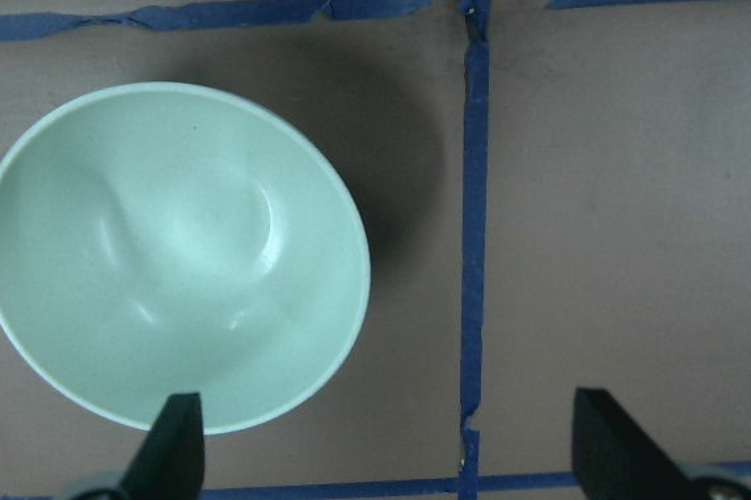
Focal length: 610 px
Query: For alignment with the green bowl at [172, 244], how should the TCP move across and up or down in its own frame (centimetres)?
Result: 8.5 centimetres to the left, 2.4 centimetres up
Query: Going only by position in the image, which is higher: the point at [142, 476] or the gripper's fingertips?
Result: the gripper's fingertips
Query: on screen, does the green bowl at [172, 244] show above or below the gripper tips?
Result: above
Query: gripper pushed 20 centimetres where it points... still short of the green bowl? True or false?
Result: false
